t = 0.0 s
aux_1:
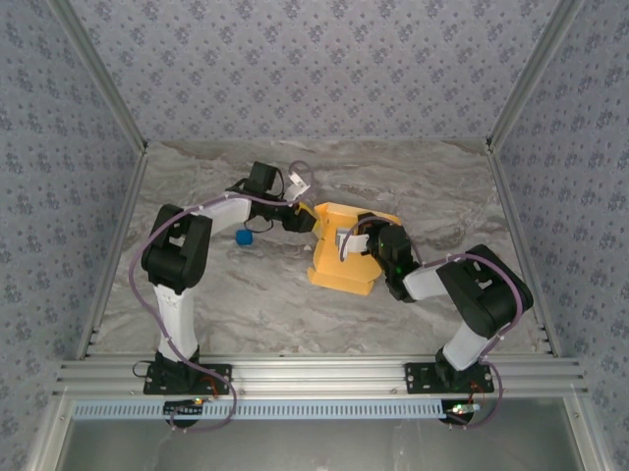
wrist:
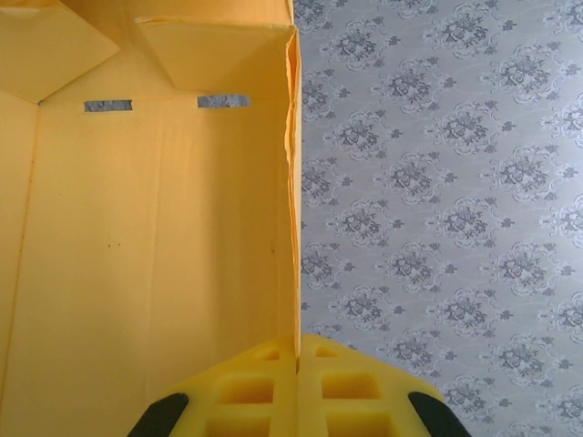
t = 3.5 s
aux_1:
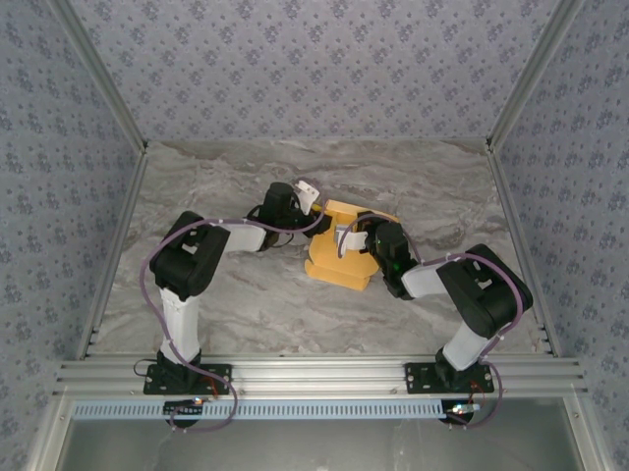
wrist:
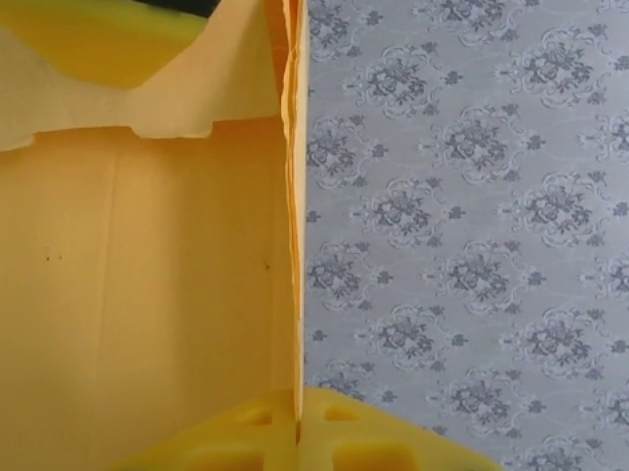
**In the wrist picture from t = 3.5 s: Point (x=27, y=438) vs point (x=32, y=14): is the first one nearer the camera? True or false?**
False

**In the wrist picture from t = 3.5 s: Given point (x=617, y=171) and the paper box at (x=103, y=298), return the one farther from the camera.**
It's point (x=617, y=171).

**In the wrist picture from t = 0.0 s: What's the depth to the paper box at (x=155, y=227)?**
It's roughly 14 centimetres from the lens.

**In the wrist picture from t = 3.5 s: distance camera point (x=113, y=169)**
That's 13 centimetres.

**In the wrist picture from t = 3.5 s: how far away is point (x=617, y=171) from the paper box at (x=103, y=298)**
That's roughly 43 centimetres.

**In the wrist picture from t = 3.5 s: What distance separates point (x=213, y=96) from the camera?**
It's 12 centimetres away.

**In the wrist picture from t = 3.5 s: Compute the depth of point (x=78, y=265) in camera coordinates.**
Point (x=78, y=265) sits about 13 centimetres away.

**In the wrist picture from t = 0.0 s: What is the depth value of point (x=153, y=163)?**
It's about 14 centimetres away.

